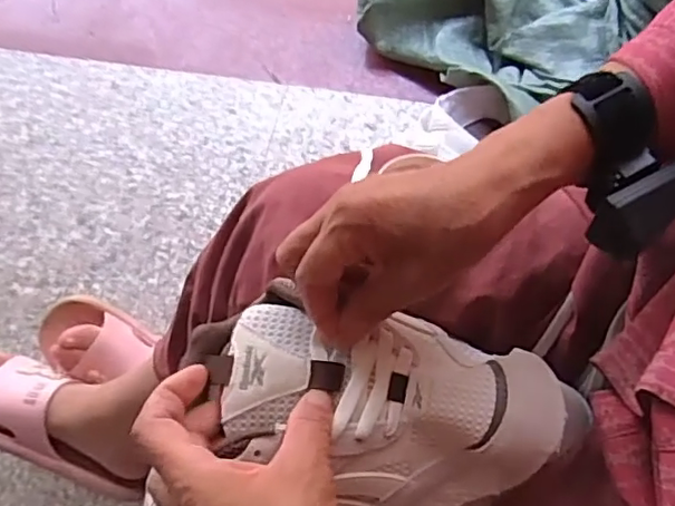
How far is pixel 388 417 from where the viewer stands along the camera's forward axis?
1.077 ft

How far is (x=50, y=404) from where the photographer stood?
2.200 ft

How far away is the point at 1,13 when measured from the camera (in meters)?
1.13

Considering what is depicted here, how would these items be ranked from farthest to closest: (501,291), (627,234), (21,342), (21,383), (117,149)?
(117,149)
(21,342)
(21,383)
(501,291)
(627,234)

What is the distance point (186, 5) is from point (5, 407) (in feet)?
2.23

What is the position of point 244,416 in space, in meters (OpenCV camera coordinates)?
(-0.046, 0.085, 0.333)

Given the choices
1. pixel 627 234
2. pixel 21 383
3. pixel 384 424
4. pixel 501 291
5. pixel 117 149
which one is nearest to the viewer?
pixel 627 234

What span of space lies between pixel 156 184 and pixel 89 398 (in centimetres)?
38.2

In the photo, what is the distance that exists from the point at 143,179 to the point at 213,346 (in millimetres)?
630

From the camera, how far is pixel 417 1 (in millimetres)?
923

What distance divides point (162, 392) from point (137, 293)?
58.4 centimetres

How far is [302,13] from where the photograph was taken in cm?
103.0

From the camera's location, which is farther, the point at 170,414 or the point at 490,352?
the point at 490,352

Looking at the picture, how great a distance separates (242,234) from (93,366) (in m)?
0.36

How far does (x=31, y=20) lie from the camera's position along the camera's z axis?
110.6 cm

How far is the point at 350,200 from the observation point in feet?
0.97

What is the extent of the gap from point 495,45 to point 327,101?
0.27m

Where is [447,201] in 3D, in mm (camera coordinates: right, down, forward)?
(52, -24, 291)

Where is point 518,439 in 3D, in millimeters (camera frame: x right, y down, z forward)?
(93, 97, 312)

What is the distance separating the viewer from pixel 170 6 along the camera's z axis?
3.488 ft

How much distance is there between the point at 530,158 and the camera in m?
0.29

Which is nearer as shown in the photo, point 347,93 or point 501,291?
point 501,291
